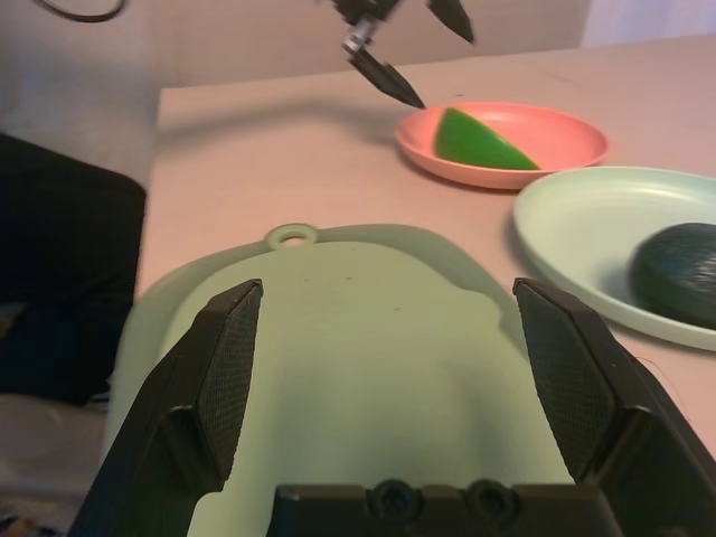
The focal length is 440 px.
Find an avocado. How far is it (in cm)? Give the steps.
Location: (672, 271)
Edge pixels: (672, 227), (672, 318)
Apparent size = 318 − 227 = 91 px
Actual size ≈ 4.4 cm
Distance from the camera = focal length × actual size ÷ apparent size = 440 × 4.4 ÷ 91 = 21.3 cm
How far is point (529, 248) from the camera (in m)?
0.285
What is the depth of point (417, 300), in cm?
26.8
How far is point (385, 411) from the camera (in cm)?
21.0
